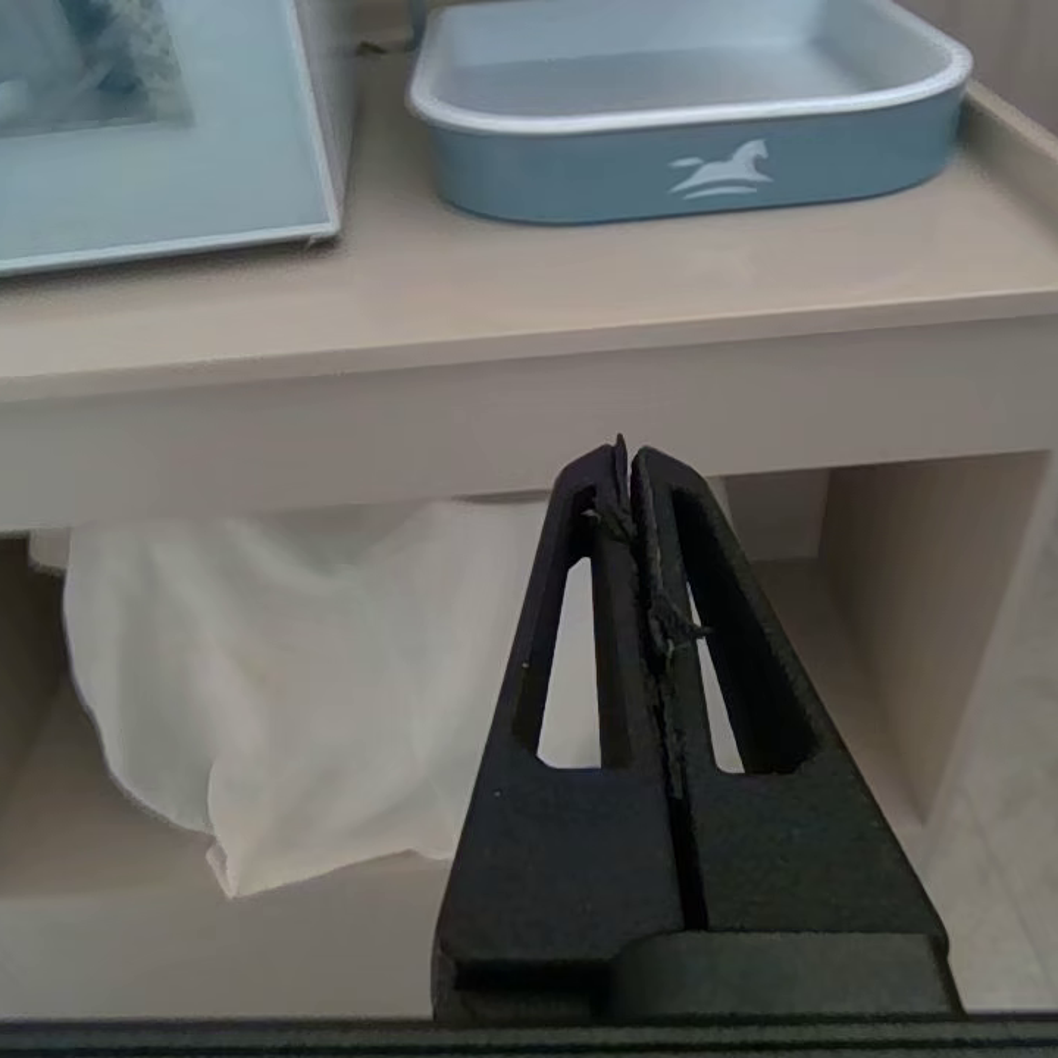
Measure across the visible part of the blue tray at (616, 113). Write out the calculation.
Actual size ≈ 31.9 cm
Edge pixels: (413, 113), (961, 113)
Size in the image = 961 - 413 = 548 px
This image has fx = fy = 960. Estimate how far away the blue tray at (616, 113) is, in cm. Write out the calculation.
Depth = focal length * actual size / size in the image = 960 * 31.9 / 548 = 55.9 cm
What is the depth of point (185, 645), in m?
0.724
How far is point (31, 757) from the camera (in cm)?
88.0
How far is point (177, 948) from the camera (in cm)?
84.4
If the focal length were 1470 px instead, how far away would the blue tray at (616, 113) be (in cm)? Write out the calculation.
Depth = focal length * actual size / size in the image = 1470 * 31.9 / 548 = 85.6 cm
